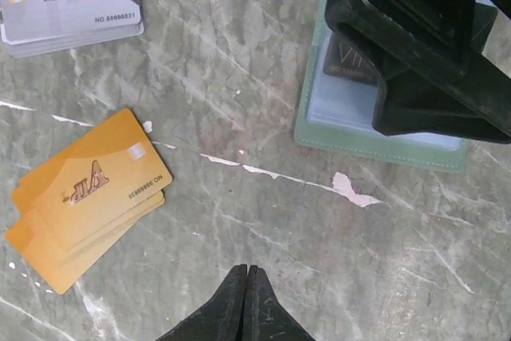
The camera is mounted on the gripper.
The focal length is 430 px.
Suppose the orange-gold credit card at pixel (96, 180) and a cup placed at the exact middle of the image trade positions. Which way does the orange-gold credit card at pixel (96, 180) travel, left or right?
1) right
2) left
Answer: 1) right
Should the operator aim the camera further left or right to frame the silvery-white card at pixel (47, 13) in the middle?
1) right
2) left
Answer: 2) left
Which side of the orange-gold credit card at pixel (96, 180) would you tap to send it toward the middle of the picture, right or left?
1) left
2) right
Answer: 1) left
